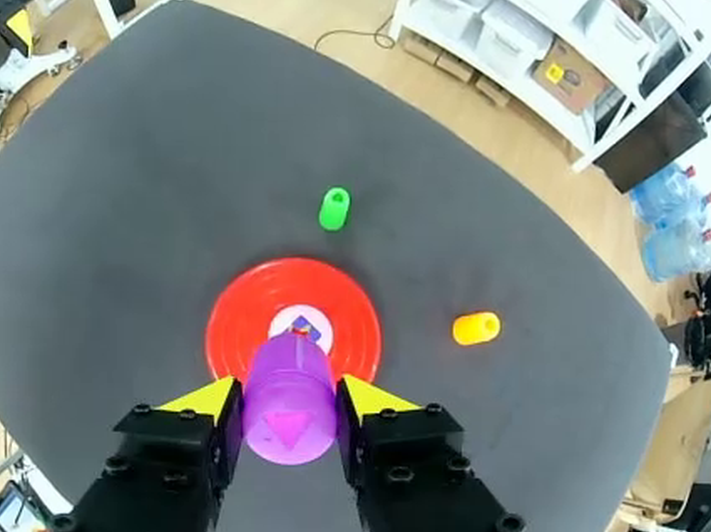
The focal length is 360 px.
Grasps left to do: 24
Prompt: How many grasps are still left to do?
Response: 24 grasps

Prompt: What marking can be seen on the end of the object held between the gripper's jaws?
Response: It has a pink triangle on its end.

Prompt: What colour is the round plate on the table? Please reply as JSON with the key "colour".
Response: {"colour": "red"}

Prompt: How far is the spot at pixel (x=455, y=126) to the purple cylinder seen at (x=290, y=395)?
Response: Just about 146.2 centimeters.

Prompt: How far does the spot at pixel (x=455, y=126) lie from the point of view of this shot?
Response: Somewhere near 134.9 centimeters.

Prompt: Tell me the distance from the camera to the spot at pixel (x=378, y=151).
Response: Its depth is about 42.1 centimeters.

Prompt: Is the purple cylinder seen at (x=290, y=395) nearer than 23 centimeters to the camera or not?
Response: yes

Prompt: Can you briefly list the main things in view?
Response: Gripper, table, plate, small cylinders, shelves, boxes, water bottles

